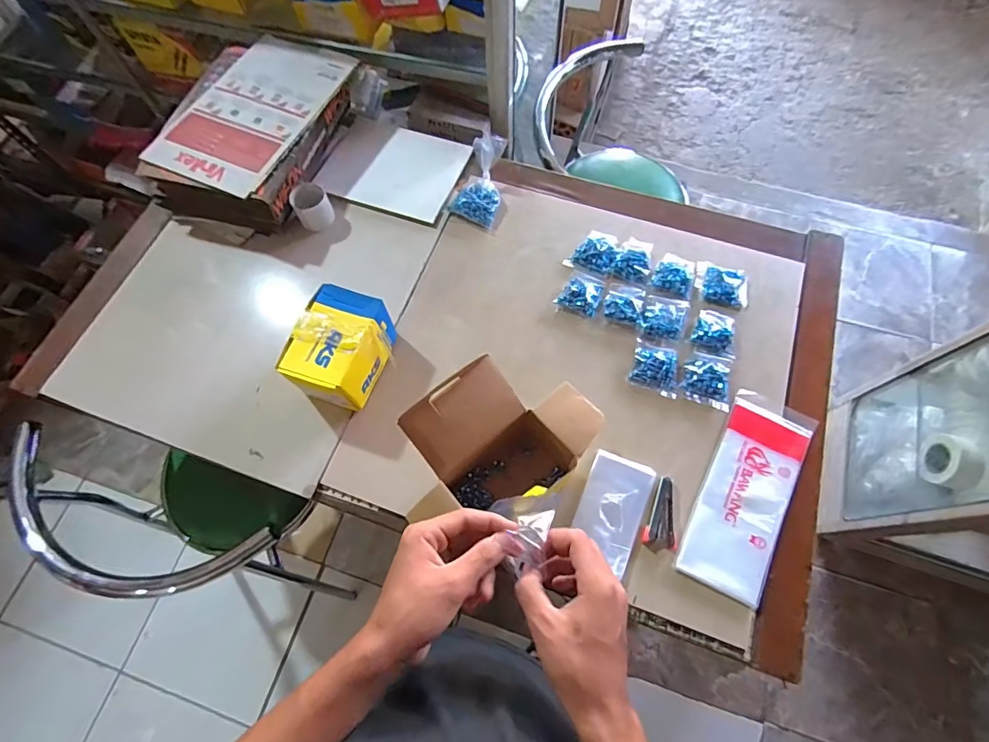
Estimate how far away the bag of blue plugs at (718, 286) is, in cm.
76.0
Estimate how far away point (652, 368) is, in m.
0.701
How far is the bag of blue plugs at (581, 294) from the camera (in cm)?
76.0
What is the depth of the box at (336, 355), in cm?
68.2
